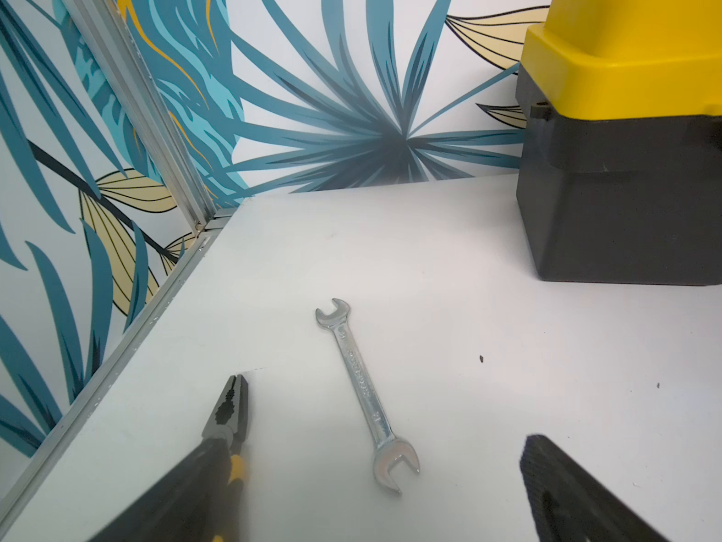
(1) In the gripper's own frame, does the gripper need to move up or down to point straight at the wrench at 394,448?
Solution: down
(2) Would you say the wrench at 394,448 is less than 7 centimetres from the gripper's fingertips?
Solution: no
